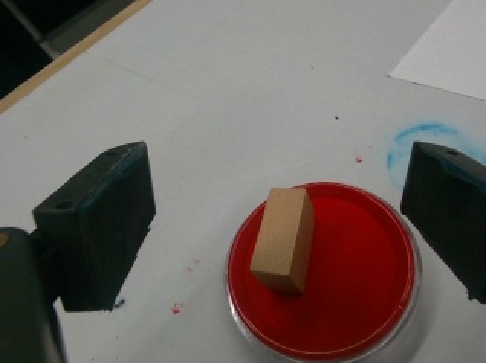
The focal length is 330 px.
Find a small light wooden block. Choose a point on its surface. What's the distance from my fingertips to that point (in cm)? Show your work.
Where the fingertips would meet: at (276, 168), depth ≈ 10.8 cm
Small light wooden block: at (281, 247), depth ≈ 11.8 cm
Ahead = object depth - fingertip depth = 11.8 - 10.8 = 1.0 cm
Right of the fingertips ≈ 0.3 cm
Down from the fingertips ≈ 2.8 cm
Straight-line distance = √(ahead² + right² + down²) = √(1.0² + 0.3² + 2.8²) = 3.0 cm
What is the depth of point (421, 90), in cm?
19.2
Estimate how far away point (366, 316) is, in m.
0.119
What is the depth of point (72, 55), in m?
0.410
